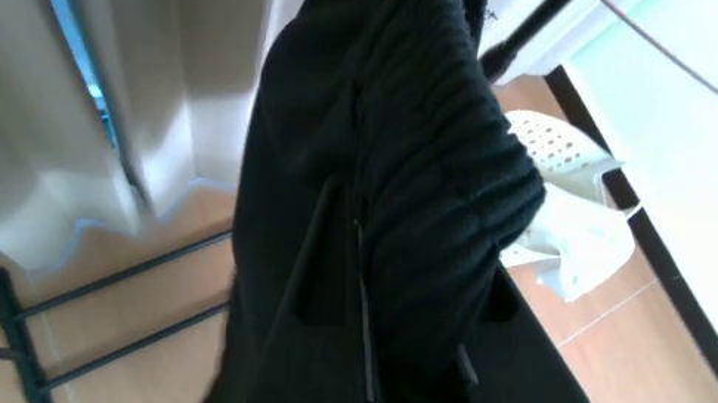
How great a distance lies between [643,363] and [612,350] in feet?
0.375

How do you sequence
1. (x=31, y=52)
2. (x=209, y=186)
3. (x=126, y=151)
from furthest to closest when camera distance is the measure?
(x=209, y=186) → (x=126, y=151) → (x=31, y=52)

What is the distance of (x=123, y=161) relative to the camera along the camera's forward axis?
33.42 inches

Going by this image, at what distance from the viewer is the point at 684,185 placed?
1.456 metres

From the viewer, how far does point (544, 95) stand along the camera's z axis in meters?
1.734

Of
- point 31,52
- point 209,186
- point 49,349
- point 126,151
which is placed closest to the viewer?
point 31,52

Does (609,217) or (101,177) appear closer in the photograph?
(101,177)

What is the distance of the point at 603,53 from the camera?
1.540 m

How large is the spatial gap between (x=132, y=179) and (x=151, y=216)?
0.251m

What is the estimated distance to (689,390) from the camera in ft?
5.002

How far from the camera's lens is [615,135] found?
160.0 cm

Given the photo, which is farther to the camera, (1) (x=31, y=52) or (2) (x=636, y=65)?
(2) (x=636, y=65)

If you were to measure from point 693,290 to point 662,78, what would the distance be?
0.680 meters

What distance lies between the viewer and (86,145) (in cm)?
75.2

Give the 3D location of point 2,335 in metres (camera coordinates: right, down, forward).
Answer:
(-0.777, 0.293, 1.027)

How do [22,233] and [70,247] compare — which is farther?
[70,247]

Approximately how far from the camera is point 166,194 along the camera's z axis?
1101 millimetres

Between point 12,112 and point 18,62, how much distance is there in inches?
5.84

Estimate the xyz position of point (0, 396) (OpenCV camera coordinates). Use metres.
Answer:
(-0.765, 0.417, 1.006)

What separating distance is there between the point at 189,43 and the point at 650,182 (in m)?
1.458

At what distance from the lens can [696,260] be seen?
149.9cm

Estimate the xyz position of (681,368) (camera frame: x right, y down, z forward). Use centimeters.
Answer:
(103.7, 53.7, 154.8)

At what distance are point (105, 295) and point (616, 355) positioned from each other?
1.475 metres
